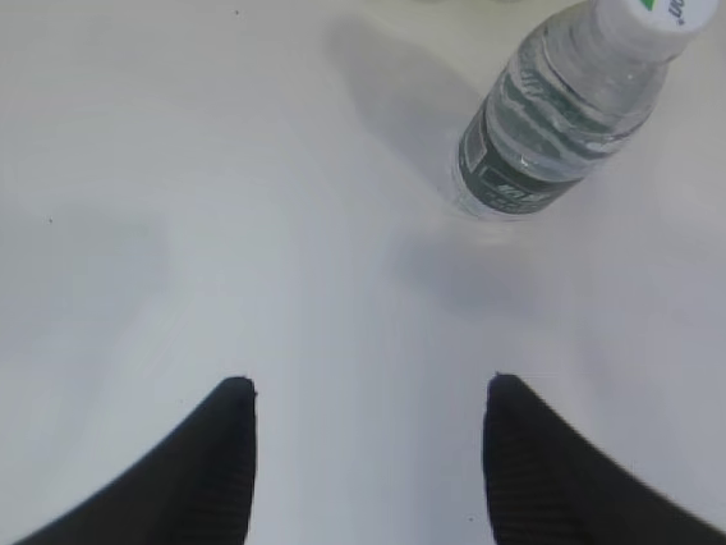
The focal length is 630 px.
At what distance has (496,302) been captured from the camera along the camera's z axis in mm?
341

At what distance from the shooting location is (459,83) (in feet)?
1.192

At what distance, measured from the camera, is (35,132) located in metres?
0.333

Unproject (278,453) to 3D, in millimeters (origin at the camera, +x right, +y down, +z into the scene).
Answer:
(-42, 90, 315)

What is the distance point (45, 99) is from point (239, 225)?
124 millimetres

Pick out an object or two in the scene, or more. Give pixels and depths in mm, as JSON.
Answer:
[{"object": "bottle", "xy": [551, 123], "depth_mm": 240}]

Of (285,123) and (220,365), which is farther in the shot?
(285,123)

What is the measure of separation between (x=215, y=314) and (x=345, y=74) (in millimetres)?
153

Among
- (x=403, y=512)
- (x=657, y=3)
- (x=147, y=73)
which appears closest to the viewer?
(x=657, y=3)

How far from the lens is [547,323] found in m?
0.341

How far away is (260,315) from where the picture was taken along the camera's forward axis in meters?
0.327

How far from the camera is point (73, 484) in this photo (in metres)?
0.303

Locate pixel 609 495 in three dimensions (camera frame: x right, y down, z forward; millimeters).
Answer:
(30, 27, 79)

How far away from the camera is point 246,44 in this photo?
0.354 metres

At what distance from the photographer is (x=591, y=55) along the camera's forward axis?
0.210 meters

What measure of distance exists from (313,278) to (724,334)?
0.227 m

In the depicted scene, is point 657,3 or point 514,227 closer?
point 657,3

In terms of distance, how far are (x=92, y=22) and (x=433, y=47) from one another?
19.2 centimetres
